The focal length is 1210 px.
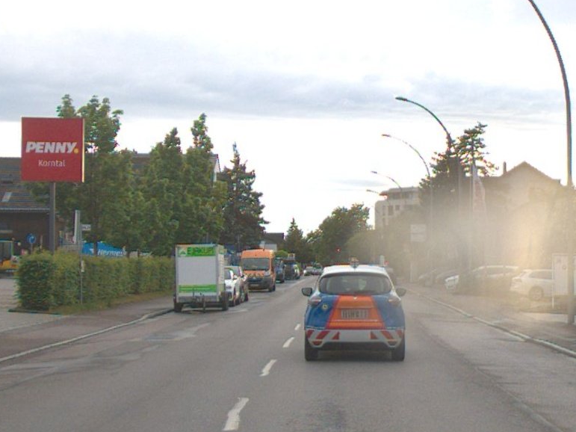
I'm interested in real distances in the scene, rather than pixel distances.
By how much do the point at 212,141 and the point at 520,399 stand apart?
65873 mm

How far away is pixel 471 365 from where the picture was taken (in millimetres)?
18818

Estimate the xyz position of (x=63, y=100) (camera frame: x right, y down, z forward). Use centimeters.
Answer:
(-868, -427, 4815)

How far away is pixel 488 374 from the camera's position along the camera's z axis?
56.5ft

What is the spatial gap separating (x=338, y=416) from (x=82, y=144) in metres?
29.5

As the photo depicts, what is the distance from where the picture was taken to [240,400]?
1426 centimetres

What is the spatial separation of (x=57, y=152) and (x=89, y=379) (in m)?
23.2

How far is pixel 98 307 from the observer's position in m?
42.5

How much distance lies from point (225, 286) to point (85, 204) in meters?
6.85

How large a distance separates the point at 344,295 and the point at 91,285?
84.1 feet

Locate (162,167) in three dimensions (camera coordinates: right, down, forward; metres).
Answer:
(-6.89, -2.53, 67.87)

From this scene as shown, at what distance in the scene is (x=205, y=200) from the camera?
77.1 meters

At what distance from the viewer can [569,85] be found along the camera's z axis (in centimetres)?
3283

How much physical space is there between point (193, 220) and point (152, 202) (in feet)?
41.2

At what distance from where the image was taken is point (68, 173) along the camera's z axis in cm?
4067

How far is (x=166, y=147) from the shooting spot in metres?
68.4

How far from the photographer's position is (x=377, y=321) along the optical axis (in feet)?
63.6

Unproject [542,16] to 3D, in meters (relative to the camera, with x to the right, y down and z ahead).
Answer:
(6.99, -5.23, 32.98)
